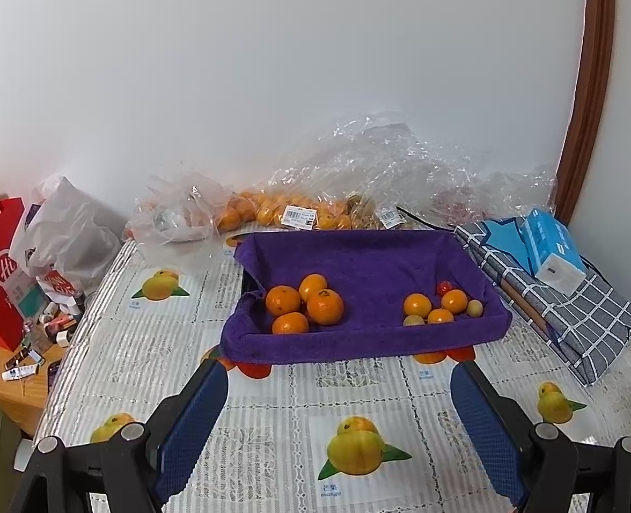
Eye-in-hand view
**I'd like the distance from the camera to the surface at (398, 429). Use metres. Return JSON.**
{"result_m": 0.284}

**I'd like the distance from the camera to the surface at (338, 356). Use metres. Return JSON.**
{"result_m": 0.350}

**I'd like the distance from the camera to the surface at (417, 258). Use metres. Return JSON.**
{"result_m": 0.504}

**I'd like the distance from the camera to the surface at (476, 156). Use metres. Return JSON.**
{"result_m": 0.625}

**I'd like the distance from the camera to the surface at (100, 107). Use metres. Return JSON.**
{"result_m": 0.514}

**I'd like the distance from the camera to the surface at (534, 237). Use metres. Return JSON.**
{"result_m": 0.487}

